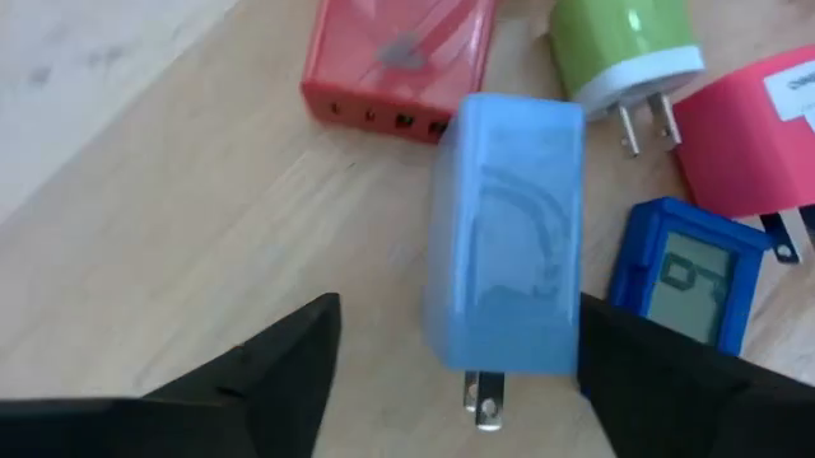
A stop to keep the green charger from being dragged toward the gripper should go on which side of the green charger, right or left, in the camera's view? -> Left
To come at the green charger from its side facing the gripper, should you approach it from its left or right, in the camera's view? -> Left
